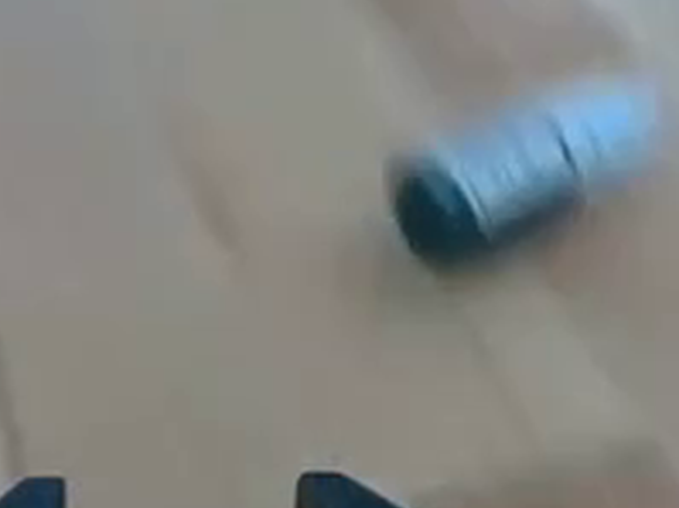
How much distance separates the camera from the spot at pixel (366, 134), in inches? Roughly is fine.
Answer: Close to 8 inches.
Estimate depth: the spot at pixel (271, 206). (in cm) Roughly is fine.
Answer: Maybe 20 centimetres.
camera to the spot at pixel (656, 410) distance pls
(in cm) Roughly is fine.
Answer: About 17 centimetres from the camera.
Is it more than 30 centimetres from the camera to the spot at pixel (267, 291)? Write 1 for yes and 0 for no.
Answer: 0
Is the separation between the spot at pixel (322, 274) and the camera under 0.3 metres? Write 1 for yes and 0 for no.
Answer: 1
